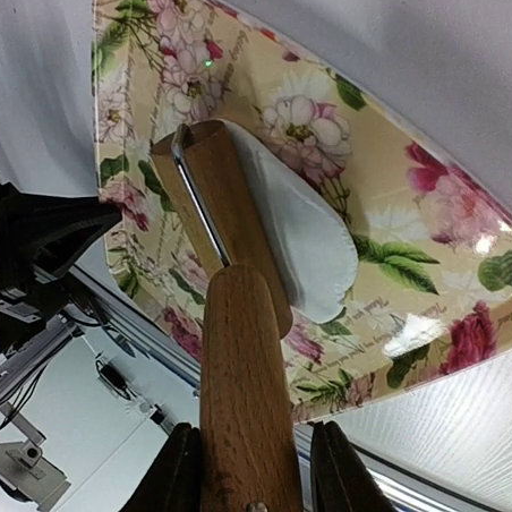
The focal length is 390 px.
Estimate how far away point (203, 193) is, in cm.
13.0
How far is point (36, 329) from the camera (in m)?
0.465
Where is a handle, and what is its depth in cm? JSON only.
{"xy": [248, 444], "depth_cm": 7.9}
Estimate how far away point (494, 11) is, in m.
0.075
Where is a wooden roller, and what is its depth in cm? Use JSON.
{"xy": [216, 171], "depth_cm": 13.3}
